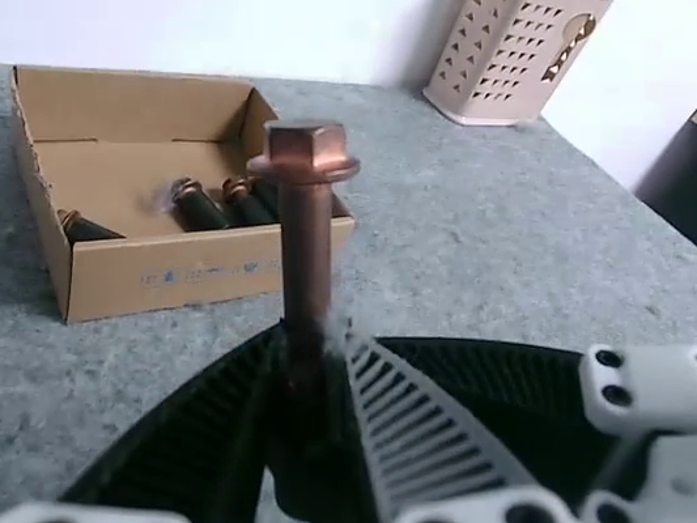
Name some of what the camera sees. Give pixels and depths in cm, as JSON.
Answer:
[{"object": "perforated beige holder", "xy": [518, 34], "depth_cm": 56.7}]

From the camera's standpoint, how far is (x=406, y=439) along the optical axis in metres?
0.093

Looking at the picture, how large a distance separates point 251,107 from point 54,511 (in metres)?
0.360

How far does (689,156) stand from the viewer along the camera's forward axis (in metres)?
1.118

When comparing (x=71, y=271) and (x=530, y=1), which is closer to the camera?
(x=71, y=271)

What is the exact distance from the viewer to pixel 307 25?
20.76 inches

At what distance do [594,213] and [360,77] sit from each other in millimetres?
260

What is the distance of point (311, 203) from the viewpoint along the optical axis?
0.112m

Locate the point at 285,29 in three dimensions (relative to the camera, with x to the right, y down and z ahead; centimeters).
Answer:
(-5.6, -20.5, 51.7)

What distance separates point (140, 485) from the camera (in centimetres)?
8.5

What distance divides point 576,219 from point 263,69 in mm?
304

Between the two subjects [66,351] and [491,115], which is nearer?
[66,351]

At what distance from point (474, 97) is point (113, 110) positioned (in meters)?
0.334

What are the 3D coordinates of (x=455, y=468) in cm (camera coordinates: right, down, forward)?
(1.5, 3.0, 8.6)

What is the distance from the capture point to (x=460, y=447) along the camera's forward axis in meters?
0.090

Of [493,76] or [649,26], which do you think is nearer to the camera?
[493,76]

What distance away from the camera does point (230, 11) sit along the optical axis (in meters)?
0.477

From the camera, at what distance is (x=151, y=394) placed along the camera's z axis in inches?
10.18
